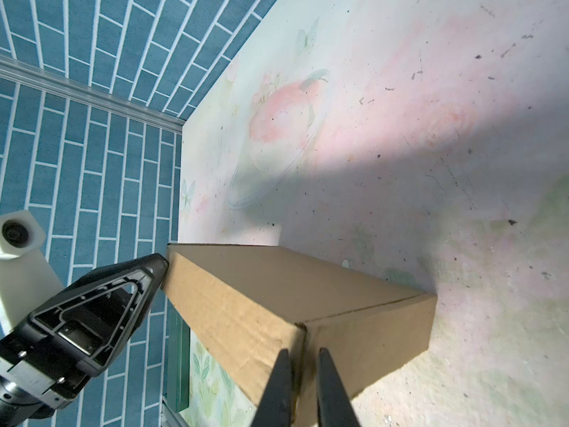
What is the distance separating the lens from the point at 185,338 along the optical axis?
54.6cm

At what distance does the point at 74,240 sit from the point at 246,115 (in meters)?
0.514

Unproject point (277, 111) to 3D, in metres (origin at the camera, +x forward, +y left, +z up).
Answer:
(0.375, 0.009, 0.144)

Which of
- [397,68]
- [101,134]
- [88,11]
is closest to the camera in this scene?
[397,68]

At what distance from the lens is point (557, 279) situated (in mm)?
128

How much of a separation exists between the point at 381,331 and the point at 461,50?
0.208 m

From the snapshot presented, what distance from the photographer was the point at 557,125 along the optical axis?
0.137 meters

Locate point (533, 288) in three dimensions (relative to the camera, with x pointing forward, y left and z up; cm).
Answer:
(13.5, -15.3, -4.3)

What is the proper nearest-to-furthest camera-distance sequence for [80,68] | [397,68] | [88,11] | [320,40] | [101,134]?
[397,68], [320,40], [88,11], [80,68], [101,134]

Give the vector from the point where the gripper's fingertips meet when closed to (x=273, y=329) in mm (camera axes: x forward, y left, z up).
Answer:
(11, 10, 7)

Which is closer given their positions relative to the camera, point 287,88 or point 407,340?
point 407,340

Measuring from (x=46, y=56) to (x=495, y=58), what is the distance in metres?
0.809

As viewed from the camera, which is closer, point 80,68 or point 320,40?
point 320,40

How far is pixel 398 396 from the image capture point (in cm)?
18.9

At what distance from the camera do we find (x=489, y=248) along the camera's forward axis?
15.5 cm

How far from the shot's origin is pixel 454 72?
0.610 ft

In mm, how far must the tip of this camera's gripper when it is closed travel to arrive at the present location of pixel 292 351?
4

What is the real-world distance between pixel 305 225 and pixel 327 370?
0.223 m

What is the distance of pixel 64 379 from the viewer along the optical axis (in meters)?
0.192

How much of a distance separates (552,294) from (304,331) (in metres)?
0.155

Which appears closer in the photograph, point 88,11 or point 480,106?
point 480,106

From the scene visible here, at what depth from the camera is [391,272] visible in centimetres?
20.6

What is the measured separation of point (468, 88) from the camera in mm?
177

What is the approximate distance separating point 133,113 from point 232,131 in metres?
0.413

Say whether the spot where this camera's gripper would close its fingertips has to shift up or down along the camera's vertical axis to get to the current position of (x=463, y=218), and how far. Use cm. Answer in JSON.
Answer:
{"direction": "up", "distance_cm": 5.1}

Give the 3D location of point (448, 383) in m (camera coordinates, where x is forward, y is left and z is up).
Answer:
(0.163, -0.120, -0.116)

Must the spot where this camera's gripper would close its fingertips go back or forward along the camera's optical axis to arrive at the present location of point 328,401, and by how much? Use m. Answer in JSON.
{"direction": "back", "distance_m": 0.027}
